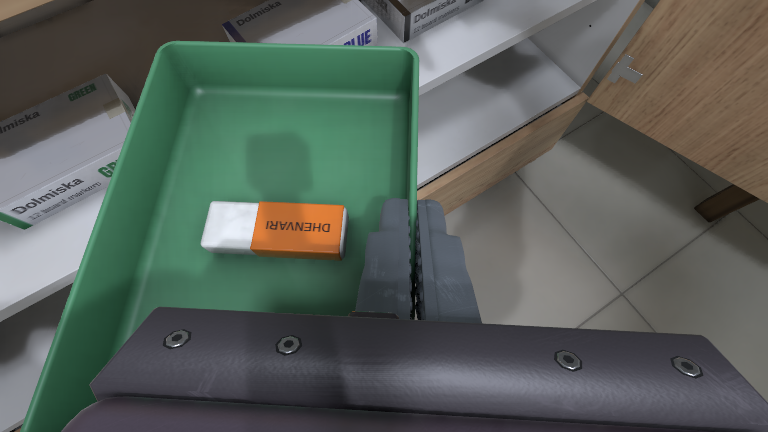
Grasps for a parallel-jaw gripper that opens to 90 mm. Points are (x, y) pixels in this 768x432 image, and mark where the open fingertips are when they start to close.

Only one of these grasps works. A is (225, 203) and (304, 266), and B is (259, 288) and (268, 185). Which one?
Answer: B

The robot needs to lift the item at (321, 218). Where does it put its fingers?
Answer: [[272, 283], [287, 188]]

